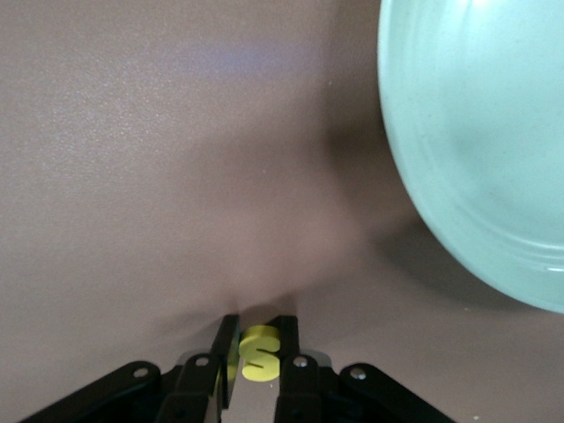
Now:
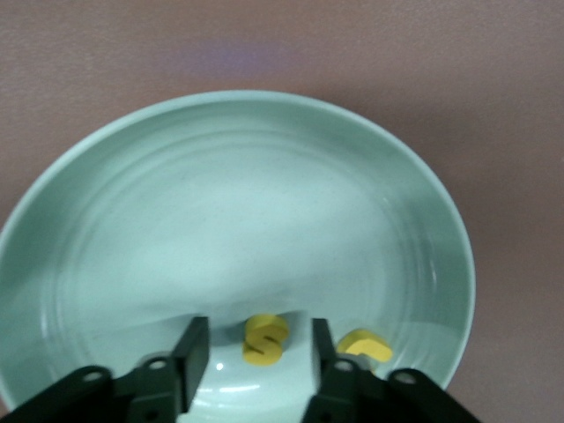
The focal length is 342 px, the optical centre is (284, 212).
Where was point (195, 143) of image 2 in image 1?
out of view
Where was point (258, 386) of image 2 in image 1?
out of view
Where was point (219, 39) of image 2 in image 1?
out of view
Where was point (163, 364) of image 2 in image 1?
on the gripper
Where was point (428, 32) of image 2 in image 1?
out of view
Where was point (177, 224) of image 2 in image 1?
out of view
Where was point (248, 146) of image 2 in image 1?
out of view
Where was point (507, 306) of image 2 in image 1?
out of view
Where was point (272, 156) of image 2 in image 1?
out of view
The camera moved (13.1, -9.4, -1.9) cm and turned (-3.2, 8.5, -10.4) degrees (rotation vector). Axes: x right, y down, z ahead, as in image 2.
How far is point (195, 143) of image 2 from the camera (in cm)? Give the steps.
In image 1: out of view, so can't triangulate
Depth by eye ≈ 13.0 cm
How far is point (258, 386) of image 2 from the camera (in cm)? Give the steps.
In image 1: out of view, so can't triangulate
Depth by eye ≈ 17.7 cm
